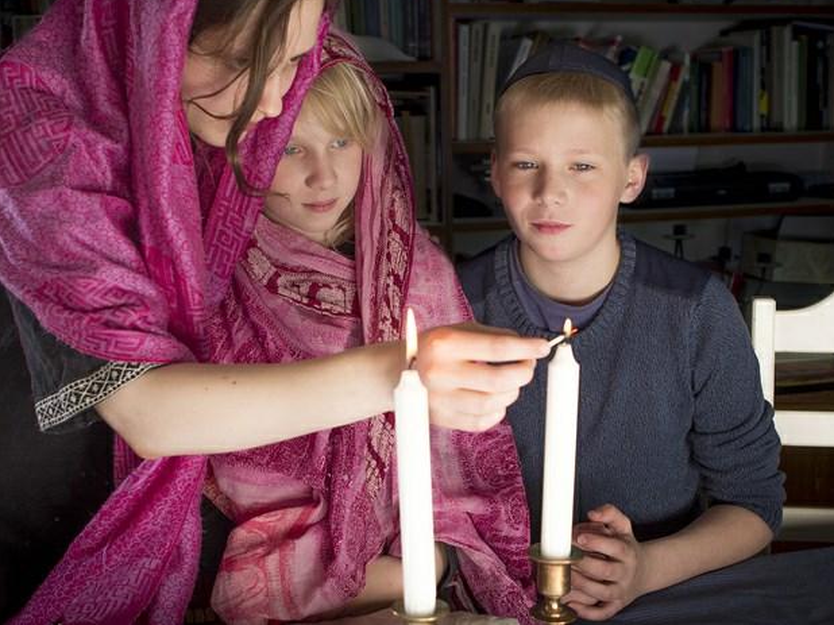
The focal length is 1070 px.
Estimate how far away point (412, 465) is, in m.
0.630
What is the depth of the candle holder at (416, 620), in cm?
65.7
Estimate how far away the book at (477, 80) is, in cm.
299.6
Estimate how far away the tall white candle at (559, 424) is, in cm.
67.5
